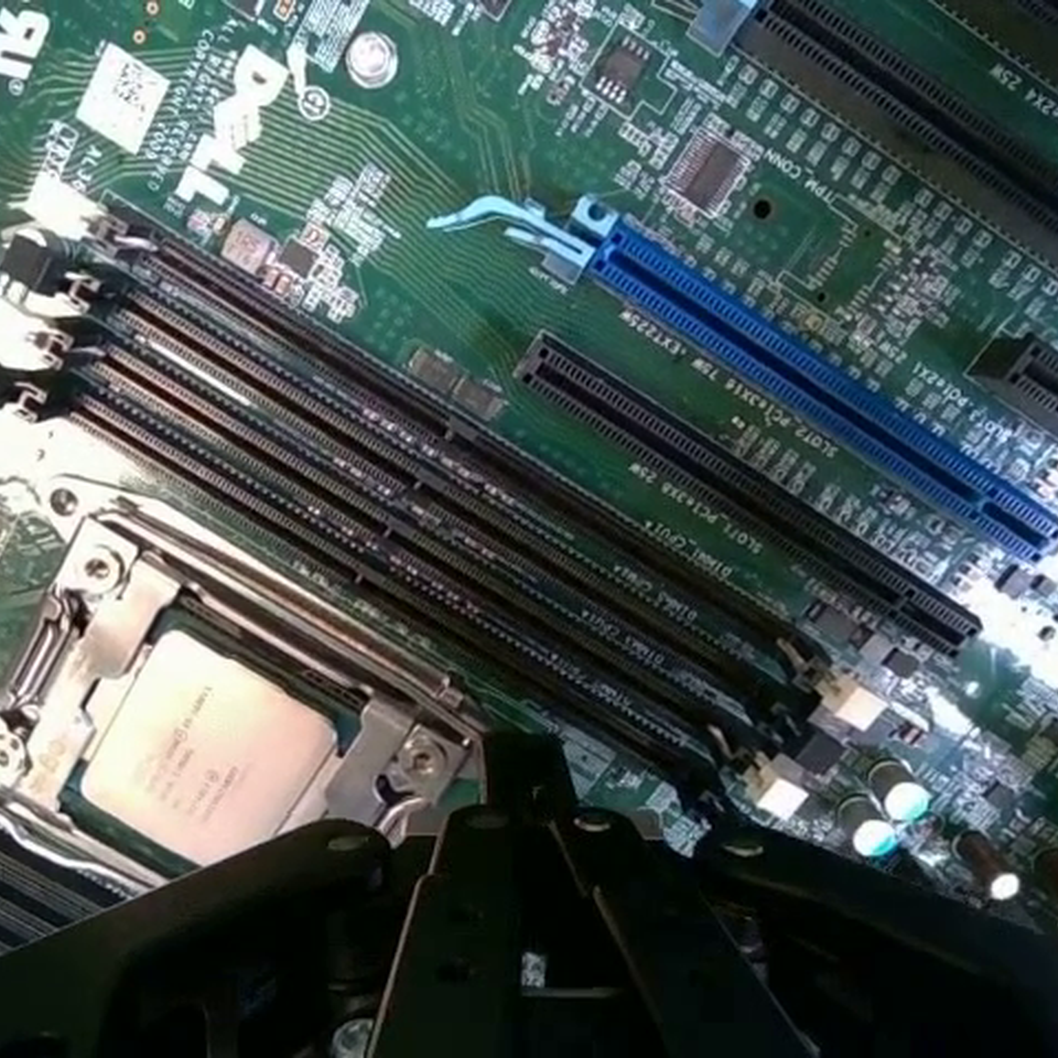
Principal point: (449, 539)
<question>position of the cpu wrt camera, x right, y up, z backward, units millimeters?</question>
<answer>(-46, -39, -163)</answer>
